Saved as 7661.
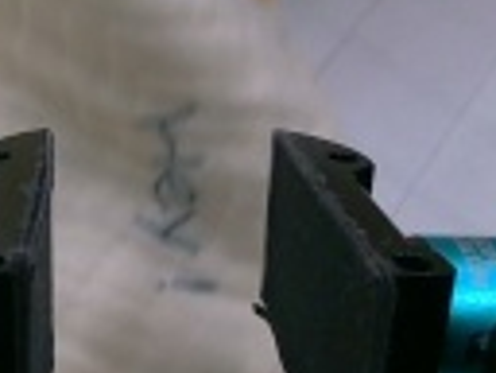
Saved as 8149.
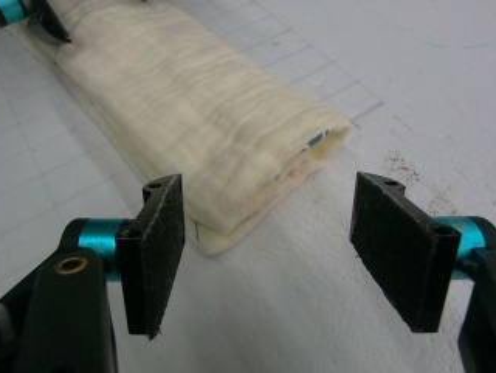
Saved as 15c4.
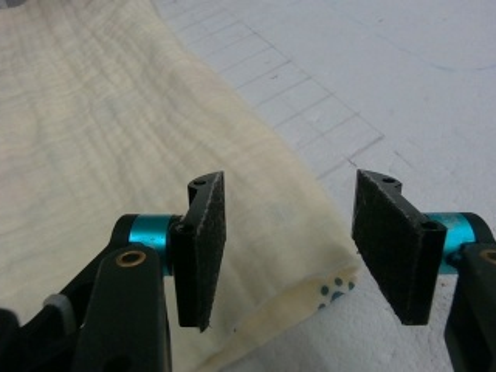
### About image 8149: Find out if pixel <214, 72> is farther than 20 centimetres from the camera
no

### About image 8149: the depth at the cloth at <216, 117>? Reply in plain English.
Seen from the camera, the cloth at <216, 117> lies at a depth of 14.1 centimetres.

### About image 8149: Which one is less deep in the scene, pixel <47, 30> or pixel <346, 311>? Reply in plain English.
Comparing how far pixel <47, 30> and pixel <346, 311> are from the camera, the nearer is pixel <346, 311>.

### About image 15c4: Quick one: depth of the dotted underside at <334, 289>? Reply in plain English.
The distance between the camera and the dotted underside at <334, 289> comes out to 12.9 centimetres.

